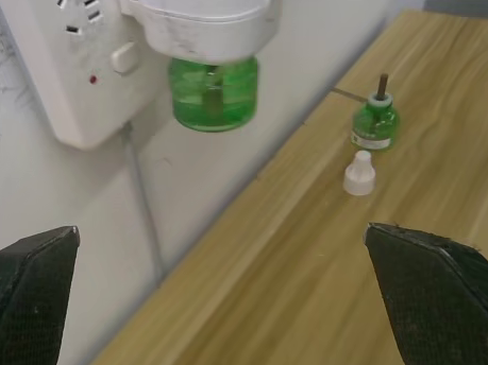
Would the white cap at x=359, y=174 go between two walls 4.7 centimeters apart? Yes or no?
yes
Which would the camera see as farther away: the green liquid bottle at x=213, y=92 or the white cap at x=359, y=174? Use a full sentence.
In terms of distance to the camera, between the green liquid bottle at x=213, y=92 and the white cap at x=359, y=174 the larger belongs to the white cap.
